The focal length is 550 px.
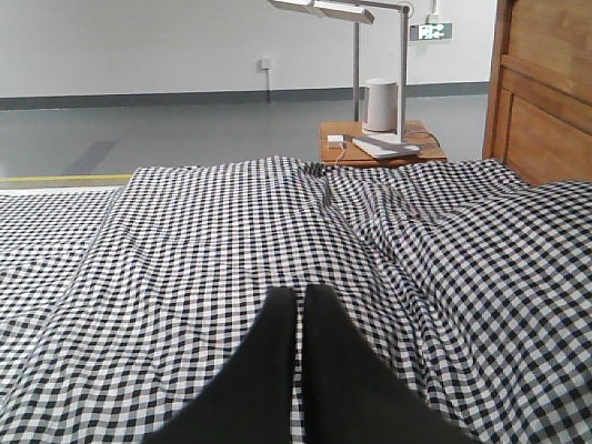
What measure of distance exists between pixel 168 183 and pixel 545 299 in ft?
3.005

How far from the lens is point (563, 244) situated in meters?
0.760

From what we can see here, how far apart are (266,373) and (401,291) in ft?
2.864

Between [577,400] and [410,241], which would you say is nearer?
[577,400]

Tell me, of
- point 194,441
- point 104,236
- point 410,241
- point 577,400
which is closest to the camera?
point 194,441

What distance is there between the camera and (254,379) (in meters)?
0.076

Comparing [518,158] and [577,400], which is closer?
[577,400]

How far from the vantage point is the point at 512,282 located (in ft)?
2.469

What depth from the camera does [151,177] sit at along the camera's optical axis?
1.397 meters

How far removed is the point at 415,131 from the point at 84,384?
1.511m

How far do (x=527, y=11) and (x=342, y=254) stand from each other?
0.803 m

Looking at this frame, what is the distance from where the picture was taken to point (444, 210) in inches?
48.09

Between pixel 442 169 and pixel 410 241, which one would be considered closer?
pixel 410 241

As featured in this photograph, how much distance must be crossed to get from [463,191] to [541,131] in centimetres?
21.7

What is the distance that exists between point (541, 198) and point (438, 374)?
1.174 feet

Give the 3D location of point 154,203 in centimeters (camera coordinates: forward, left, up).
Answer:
(123.6, 31.5, 4.1)

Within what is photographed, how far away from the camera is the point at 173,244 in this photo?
1.034m

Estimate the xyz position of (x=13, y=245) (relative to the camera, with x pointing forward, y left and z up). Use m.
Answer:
(1.226, 0.619, -0.052)

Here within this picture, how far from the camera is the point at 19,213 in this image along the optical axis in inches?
54.82

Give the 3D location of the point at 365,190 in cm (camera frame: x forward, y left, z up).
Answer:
(130.5, -16.9, 7.6)

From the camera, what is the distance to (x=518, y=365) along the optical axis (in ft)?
2.192

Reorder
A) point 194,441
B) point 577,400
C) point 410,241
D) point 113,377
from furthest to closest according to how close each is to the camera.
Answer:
point 410,241 → point 113,377 → point 577,400 → point 194,441

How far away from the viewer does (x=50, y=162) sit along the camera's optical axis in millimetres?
3411
